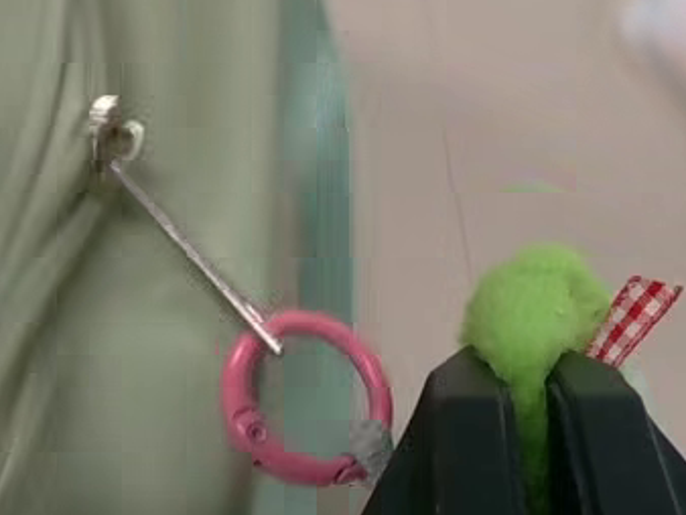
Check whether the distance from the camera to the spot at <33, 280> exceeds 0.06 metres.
yes

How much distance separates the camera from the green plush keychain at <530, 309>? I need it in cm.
8.2 centimetres

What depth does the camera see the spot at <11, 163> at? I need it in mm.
99 millimetres

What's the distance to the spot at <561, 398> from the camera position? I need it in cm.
7.7 centimetres

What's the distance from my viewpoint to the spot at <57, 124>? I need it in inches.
4.1 inches

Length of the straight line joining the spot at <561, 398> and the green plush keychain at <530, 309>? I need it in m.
0.010 metres

